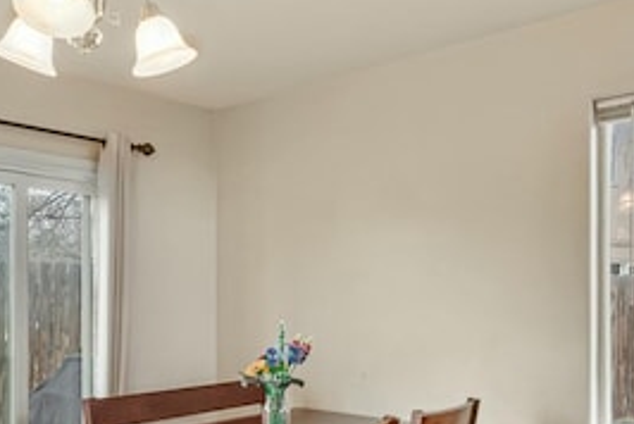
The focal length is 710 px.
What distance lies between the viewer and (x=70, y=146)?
10.5 ft

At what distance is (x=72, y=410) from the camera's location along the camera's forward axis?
311 cm

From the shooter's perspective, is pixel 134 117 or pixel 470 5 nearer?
pixel 470 5

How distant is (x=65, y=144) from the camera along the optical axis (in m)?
3.17

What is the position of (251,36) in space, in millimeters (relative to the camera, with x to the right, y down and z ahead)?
(-275, -674, 2909)

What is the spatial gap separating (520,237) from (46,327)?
202 cm

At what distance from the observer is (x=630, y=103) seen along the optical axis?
2.68 m

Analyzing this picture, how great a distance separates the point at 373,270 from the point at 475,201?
538 mm

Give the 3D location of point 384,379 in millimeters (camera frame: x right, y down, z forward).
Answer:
(285, 739, 3106)

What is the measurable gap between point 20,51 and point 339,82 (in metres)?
1.97

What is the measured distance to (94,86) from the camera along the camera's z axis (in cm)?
334

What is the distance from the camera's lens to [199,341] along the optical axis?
3.67 meters

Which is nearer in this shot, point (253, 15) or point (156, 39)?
point (156, 39)

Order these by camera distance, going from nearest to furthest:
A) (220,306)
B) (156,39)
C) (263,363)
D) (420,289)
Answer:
(156,39) → (263,363) → (420,289) → (220,306)

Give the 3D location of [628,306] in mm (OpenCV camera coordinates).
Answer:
(1089, 352, 2701)

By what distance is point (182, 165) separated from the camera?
3720mm

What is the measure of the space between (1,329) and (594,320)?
7.64 ft

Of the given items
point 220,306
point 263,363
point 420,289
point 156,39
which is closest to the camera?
point 156,39

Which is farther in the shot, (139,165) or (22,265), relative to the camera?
(139,165)

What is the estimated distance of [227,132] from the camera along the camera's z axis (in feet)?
12.6

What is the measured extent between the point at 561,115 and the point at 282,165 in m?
1.33

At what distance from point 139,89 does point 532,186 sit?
187cm

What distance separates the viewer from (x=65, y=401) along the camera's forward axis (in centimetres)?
308
